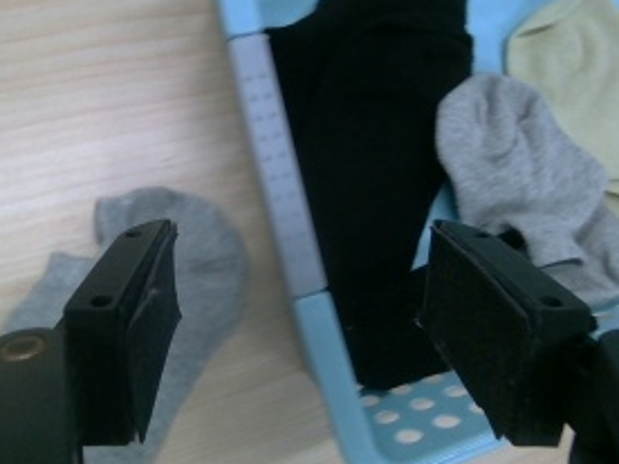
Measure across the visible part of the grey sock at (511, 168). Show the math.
True size ≈ 12.2 cm
Opposite edges: (449, 97), (618, 292)
Apparent size = sqrt((618 - 449)^2 + (292 - 97)^2) = 258 px
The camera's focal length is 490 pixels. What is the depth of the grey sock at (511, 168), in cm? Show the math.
Distance = focal length * true size / apparent size = 490 * 12.2 / 258 = 23.2 cm
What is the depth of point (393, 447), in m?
0.16
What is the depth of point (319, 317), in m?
0.14
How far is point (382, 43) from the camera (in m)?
0.22
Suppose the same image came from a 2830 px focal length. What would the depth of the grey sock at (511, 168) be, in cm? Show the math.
Distance = focal length * true size / apparent size = 2830 * 12.2 / 258 = 133.8 cm
